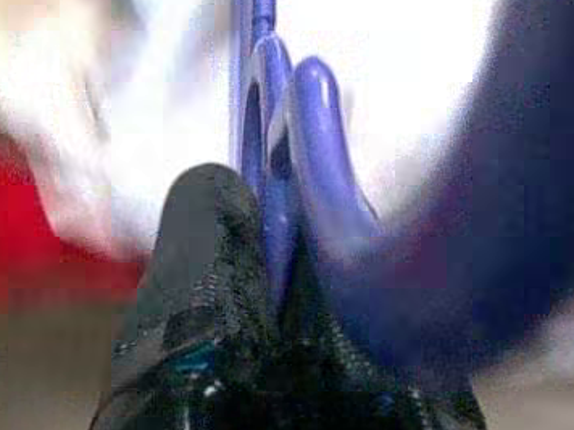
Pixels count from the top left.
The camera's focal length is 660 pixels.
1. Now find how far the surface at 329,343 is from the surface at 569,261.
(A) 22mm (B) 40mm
(A)
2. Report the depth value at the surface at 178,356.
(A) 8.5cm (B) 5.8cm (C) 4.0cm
(B)
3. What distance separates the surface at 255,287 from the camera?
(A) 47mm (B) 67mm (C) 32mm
(B)
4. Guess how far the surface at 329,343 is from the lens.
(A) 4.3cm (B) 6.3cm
(B)
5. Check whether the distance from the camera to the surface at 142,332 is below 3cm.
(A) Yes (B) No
(B)
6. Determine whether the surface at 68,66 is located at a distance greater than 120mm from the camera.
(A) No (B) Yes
(B)
